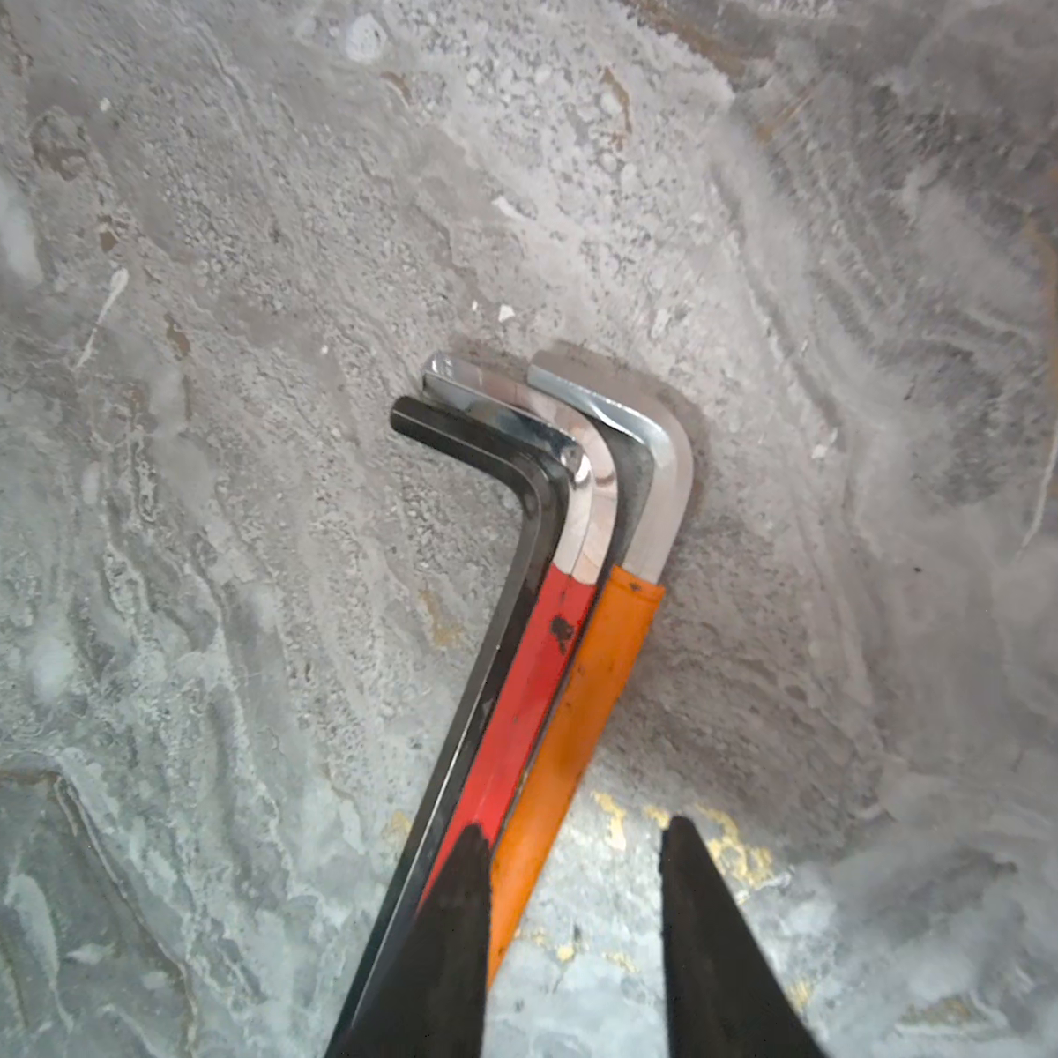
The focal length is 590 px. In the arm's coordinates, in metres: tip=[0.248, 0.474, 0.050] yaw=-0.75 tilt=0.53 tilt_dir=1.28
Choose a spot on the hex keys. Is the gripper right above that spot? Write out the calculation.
Hex keys: at (564, 549)
Spot straight below the gripper: (599, 768)
Error right in the image ~ -0.005 m
Error up in the image ~ 0.045 m
Image right, in the arm's axes = (cos(yaw), sin(yaw)) = (cos(-0.75), sin(-0.75)) = (0.732, -0.682)
Image up, in the arm's axes = (-sin(yaw), cos(yaw)) = (0.682, 0.732)
Move = error right * image right + error up * image up = -0.005 * (0.732, -0.682) + 0.045 * (0.682, 0.732) = (0.027, 0.036) m
Target = tip + move = (0.248, 0.474) + (0.027, 0.036) = (0.275, 0.510) m
Distance to move = sqrt(0.027**2 + 0.036**2) = 0.045 m
Lined up (within 0.02 m)? 0.045 >= 0.02, so no
